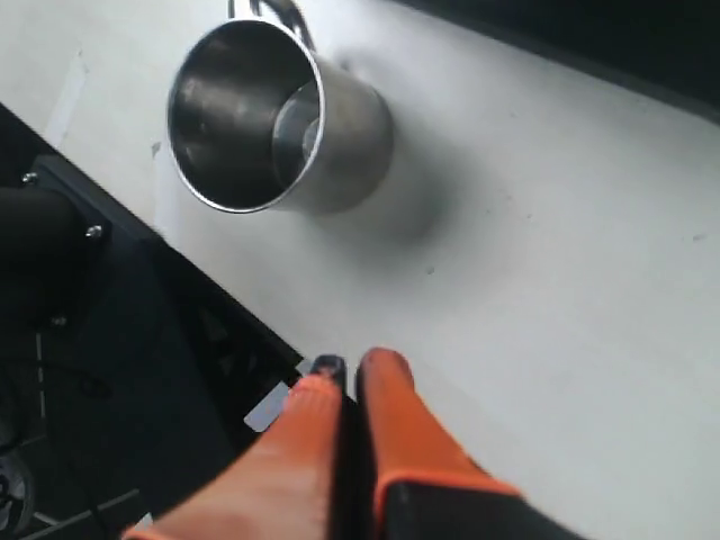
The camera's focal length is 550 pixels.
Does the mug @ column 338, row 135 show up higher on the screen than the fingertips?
yes
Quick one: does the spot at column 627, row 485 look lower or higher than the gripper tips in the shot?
lower
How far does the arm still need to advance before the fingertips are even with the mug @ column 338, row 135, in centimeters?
13.7 cm
